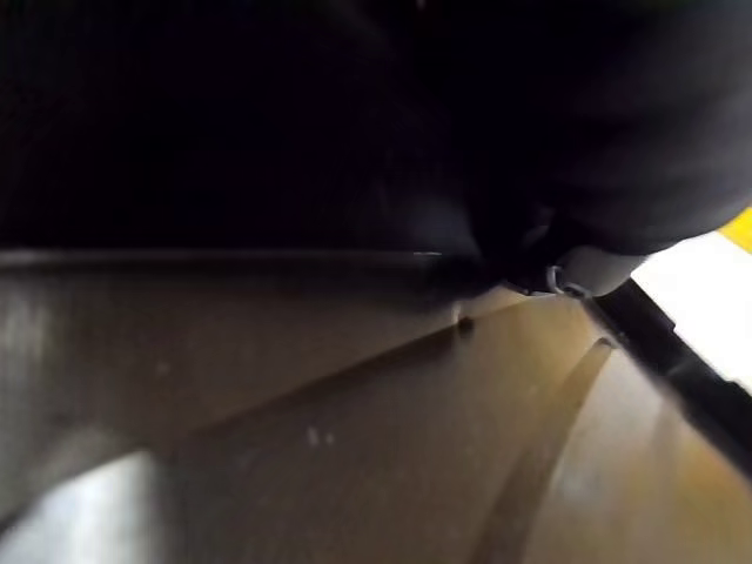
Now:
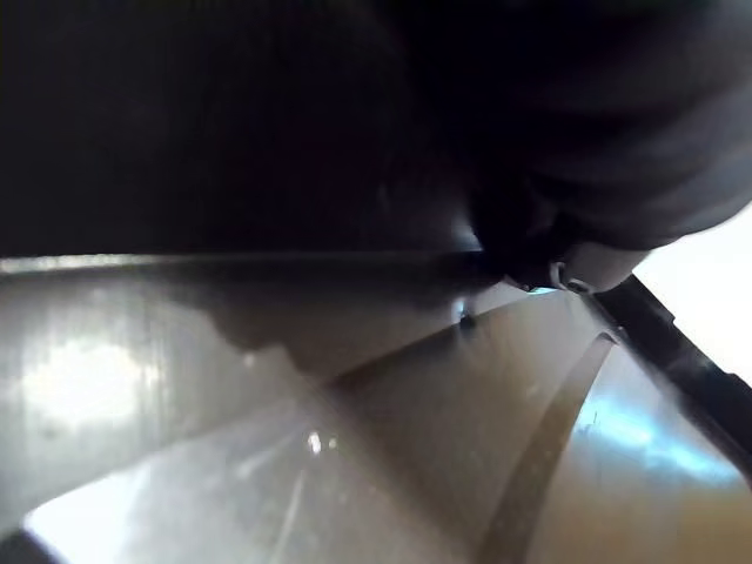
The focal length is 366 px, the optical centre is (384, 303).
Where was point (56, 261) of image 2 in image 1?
out of view
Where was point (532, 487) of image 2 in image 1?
on the gripper
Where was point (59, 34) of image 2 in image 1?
out of view
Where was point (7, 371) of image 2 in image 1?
out of view
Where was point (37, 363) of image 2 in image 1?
out of view
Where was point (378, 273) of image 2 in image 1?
on the gripper
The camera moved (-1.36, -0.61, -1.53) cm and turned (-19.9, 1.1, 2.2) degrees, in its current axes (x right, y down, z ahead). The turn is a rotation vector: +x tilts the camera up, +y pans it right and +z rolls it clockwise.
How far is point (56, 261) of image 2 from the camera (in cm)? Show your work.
Match in image 1: out of view, so can't triangulate
Depth by eye ≈ 4.7 cm
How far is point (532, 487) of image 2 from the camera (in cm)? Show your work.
Match in image 1: it moves with the camera, so can't triangulate
Depth by eye ≈ 8.9 cm
